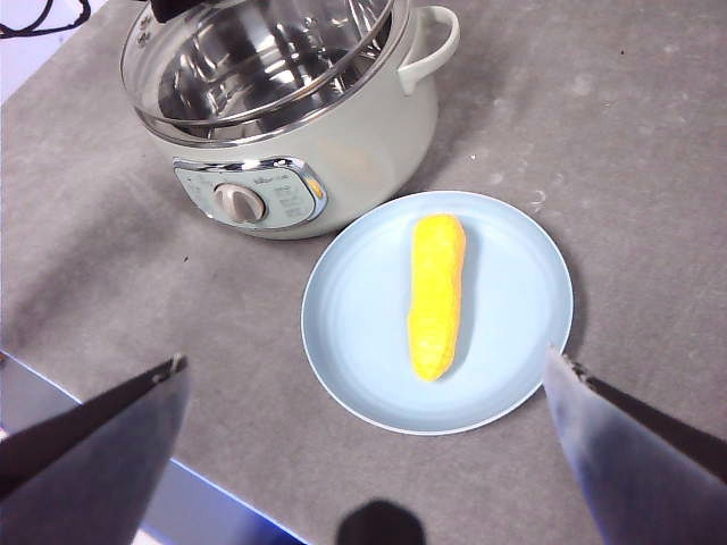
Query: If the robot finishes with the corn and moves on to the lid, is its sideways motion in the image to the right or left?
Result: left
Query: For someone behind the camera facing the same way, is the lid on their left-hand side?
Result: yes
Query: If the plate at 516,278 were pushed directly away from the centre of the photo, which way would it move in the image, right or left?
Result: right
